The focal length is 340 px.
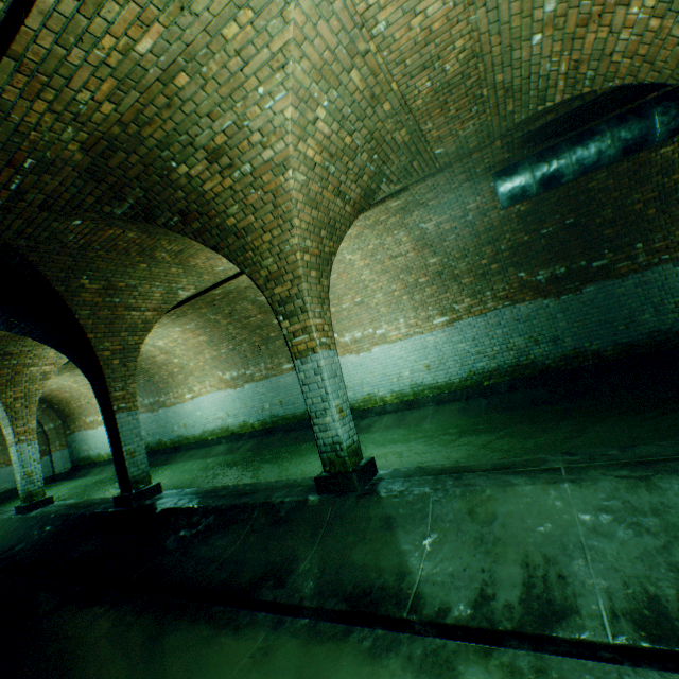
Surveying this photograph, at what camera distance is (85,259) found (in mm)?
5516

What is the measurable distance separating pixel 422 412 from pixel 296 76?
737 cm

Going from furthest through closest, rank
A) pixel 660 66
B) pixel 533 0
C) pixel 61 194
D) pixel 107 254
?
pixel 107 254, pixel 61 194, pixel 660 66, pixel 533 0

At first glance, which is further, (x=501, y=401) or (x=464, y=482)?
(x=501, y=401)

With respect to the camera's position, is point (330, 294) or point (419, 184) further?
point (330, 294)

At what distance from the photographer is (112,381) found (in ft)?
22.5

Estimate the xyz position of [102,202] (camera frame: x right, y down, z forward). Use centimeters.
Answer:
(-289, -168, 414)

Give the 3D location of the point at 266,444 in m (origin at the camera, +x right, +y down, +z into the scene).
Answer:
(-2.32, 3.33, 10.83)

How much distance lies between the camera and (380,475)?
4.56 m

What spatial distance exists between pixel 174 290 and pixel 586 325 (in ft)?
29.0

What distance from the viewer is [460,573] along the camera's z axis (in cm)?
275

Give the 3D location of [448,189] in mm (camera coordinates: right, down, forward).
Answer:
(2065, -2850, 6445)

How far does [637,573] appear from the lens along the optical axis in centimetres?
228

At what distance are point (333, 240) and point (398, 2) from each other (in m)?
2.54

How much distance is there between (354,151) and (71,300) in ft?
17.7

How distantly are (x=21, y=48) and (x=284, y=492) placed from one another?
204 inches

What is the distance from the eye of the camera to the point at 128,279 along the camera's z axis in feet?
21.1

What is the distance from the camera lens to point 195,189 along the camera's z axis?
13.1 ft

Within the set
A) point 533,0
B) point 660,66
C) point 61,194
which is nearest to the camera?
point 533,0

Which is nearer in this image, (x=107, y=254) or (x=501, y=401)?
(x=107, y=254)

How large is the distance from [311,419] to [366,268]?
512 centimetres

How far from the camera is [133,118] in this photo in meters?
3.24

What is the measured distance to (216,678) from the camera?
8.43ft
